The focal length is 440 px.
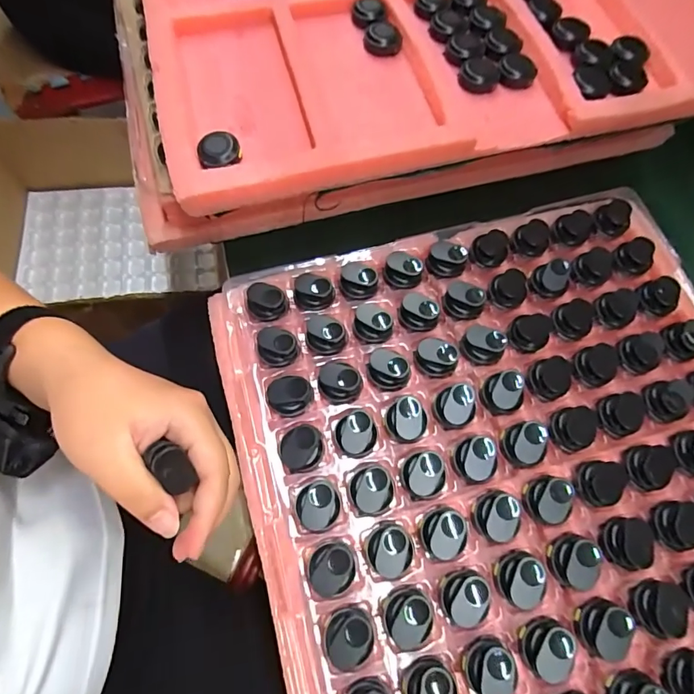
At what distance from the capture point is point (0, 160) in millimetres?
784

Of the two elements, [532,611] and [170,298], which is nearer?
[532,611]

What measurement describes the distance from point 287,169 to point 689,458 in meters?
0.33

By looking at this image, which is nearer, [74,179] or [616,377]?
[616,377]

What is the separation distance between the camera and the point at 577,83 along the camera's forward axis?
1.115ft

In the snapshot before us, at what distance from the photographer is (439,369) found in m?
0.32

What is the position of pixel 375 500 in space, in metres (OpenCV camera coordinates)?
(0.018, 0.096, 0.277)

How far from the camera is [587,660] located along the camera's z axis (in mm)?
264

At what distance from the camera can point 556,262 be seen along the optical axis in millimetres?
339

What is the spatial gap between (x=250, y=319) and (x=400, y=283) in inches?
4.67

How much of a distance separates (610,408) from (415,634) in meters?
0.20

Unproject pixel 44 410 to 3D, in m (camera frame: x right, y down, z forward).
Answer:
(-0.199, 0.042, 0.288)

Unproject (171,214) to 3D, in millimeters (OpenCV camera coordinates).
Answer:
(-139, -105, 348)

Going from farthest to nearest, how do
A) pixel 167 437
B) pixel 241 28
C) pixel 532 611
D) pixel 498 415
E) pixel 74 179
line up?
pixel 74 179 → pixel 241 28 → pixel 498 415 → pixel 532 611 → pixel 167 437

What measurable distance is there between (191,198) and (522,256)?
0.26 meters

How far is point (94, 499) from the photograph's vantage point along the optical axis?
12.76 inches

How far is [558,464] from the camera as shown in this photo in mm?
307

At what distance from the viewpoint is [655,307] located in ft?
1.12

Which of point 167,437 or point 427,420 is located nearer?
point 167,437

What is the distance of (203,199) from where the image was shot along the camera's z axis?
0.29m

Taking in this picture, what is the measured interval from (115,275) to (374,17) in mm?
675

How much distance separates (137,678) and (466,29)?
0.69 m

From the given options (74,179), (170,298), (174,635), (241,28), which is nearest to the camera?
(241,28)
